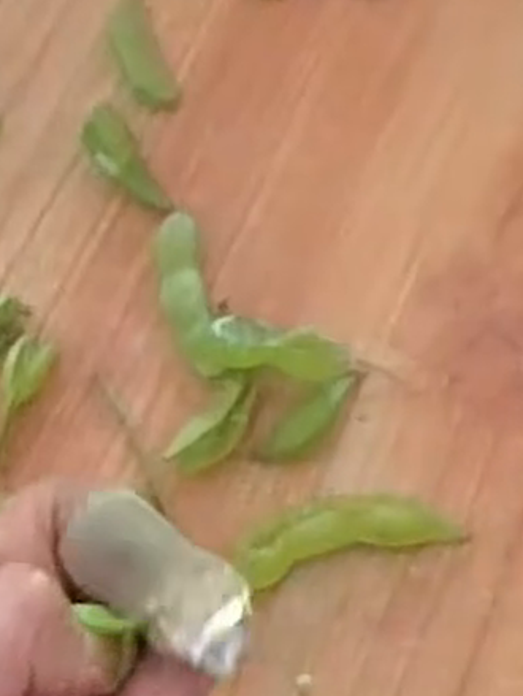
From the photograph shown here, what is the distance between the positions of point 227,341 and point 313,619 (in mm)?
73

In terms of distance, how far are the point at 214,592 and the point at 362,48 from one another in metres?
0.18

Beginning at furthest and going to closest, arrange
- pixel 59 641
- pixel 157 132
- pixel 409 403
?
1. pixel 157 132
2. pixel 409 403
3. pixel 59 641

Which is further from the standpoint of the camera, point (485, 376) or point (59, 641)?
point (485, 376)

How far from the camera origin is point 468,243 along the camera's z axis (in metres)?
0.32

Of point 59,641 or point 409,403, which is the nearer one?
point 59,641

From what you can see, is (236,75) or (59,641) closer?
(59,641)

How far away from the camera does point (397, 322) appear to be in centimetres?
31.3

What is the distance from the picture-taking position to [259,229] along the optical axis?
32.7 centimetres

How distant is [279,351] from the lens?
297 millimetres

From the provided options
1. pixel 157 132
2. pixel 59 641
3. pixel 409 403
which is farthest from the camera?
pixel 157 132

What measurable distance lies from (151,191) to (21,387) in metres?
0.07

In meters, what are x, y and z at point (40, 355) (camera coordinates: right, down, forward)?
(-0.058, 0.002, 0.314)

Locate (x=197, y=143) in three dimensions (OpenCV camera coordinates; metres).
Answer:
(-0.018, -0.059, 0.339)

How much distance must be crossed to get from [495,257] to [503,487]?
6.6 cm

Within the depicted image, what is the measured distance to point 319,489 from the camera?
0.30 m

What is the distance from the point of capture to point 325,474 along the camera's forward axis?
30.1 cm

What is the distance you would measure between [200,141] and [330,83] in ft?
0.14

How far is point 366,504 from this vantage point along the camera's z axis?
287 mm

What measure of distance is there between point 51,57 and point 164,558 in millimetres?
182

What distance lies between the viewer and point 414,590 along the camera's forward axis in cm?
28.8

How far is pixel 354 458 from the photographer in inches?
11.88

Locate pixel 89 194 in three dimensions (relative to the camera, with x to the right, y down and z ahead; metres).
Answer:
(-0.049, -0.044, 0.338)
